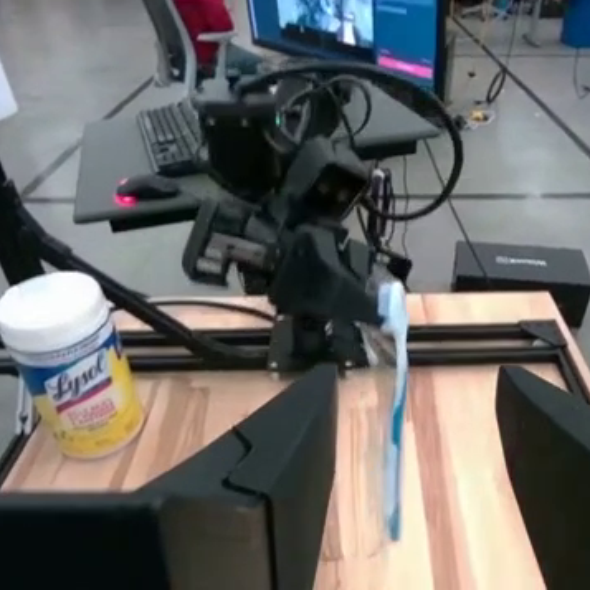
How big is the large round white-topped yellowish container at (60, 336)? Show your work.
True size ≈ 22.7 cm
Edge pixels: (33, 278), (118, 448)
Apparent size = √((118 - 33)² + (448 - 278)²) = 190 px
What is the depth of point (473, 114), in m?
4.308
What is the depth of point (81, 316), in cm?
56.4
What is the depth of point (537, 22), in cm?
610.0
